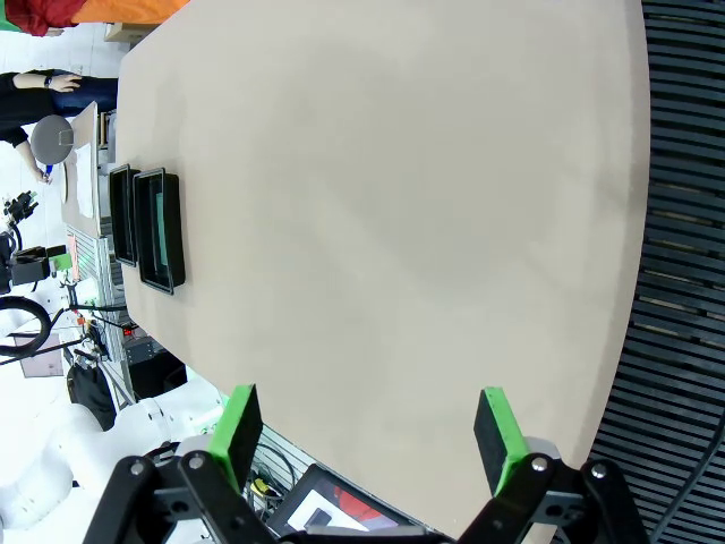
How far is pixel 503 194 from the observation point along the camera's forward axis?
0.251m

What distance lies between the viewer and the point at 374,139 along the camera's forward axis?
0.309 meters

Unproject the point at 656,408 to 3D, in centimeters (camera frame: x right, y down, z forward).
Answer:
(17.2, 7.3, 18.4)

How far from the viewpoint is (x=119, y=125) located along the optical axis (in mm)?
714

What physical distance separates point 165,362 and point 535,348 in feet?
8.729

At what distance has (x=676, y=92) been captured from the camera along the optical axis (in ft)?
0.482

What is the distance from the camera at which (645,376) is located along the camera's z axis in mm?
188

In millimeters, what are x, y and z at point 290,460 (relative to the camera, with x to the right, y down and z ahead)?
(-142, 357, 754)

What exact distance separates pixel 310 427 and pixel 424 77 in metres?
0.375

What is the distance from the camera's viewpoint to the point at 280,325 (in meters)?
0.439

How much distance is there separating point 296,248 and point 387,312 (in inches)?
4.73

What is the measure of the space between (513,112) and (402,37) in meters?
0.110

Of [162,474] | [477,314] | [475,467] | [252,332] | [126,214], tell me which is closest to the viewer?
[162,474]

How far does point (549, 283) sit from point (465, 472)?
0.178m

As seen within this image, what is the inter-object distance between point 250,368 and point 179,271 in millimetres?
197

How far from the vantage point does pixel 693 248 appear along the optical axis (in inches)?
6.34

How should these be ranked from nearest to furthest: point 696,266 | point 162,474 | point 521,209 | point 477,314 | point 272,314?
point 162,474 < point 696,266 < point 521,209 < point 477,314 < point 272,314

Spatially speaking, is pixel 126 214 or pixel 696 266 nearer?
pixel 696 266

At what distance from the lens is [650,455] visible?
0.187 metres

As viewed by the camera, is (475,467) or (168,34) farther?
(168,34)

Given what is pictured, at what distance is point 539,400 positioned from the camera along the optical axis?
25.9 cm

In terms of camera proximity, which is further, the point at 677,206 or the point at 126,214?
the point at 126,214

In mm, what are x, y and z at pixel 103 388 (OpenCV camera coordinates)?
(-1241, 508, 1636)
